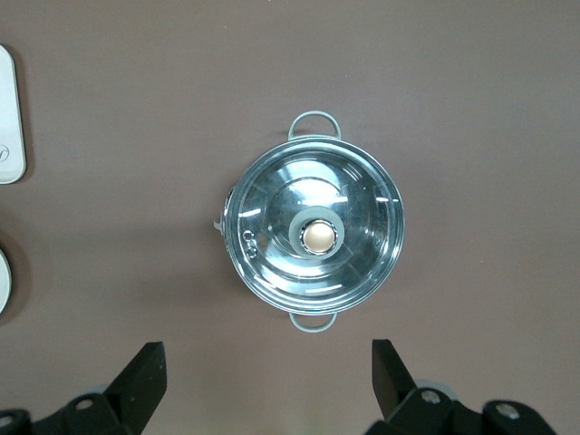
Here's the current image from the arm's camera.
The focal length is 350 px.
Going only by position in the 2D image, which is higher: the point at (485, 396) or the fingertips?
the fingertips
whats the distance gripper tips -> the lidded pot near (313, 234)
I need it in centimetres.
26.1 cm
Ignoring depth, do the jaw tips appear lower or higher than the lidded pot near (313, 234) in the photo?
lower
